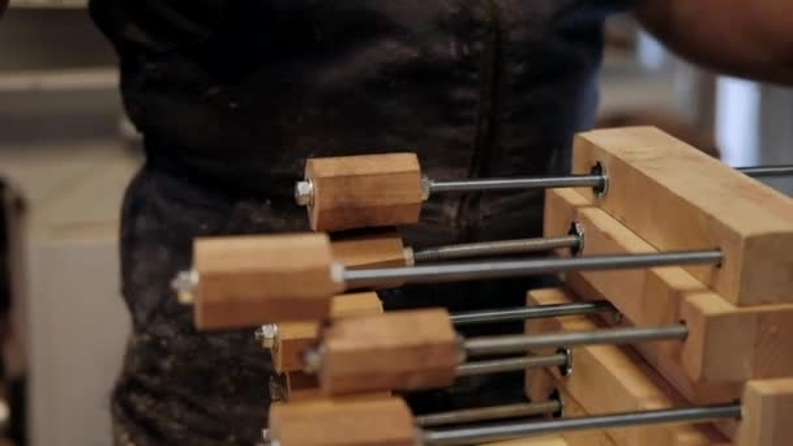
Query: Need depth of the threaded metal rod at 523,266 from the camera. (Unit: millimetres) Answer in a sentence.
Result: Judging by eye, the threaded metal rod at 523,266 is 1181 mm from the camera.
